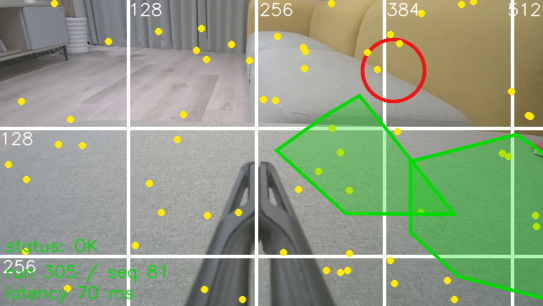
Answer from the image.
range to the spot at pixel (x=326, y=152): 37.1 centimetres
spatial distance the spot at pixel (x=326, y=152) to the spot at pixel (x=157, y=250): 24.2 centimetres
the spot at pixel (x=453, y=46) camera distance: 87.0 centimetres
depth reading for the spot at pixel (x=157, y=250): 21.1 centimetres
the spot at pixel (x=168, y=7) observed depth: 318.0 centimetres
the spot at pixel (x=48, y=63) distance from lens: 225.7 centimetres
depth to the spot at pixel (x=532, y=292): 21.1 centimetres
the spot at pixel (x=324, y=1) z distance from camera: 238.5 centimetres
